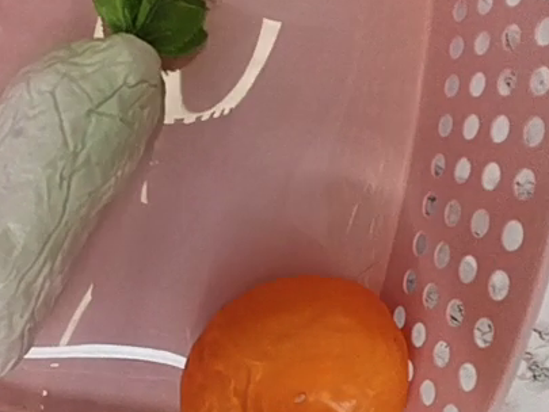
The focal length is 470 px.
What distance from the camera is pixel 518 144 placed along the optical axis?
12.6 centimetres

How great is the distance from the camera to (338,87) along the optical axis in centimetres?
17.5

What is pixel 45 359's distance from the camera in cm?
17.2

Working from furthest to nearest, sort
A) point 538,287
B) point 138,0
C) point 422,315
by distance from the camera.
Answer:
1. point 422,315
2. point 138,0
3. point 538,287

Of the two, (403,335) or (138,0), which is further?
(403,335)

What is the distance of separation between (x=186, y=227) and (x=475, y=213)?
10.3 centimetres

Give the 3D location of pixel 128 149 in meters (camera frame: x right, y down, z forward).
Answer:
(-0.042, -0.016, 0.129)

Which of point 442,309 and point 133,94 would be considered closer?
point 133,94

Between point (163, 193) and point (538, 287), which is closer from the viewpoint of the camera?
point (538, 287)

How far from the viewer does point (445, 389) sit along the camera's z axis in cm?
13.8

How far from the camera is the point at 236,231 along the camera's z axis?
0.581ft

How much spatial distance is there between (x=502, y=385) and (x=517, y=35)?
10.3 cm

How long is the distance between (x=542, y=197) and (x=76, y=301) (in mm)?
167

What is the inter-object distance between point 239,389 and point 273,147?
0.088 m

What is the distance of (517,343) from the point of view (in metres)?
0.115

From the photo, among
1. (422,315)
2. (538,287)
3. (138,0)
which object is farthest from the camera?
(422,315)

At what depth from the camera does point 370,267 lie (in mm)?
190

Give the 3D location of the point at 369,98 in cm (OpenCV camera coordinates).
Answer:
(3.8, -4.2, 17.8)

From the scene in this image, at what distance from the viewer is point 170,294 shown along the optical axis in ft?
0.580

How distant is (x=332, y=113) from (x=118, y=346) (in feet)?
0.413

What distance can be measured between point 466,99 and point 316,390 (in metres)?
0.110

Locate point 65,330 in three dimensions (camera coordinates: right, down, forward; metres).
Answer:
(-0.084, 0.050, 0.172)

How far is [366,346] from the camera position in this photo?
0.142 m
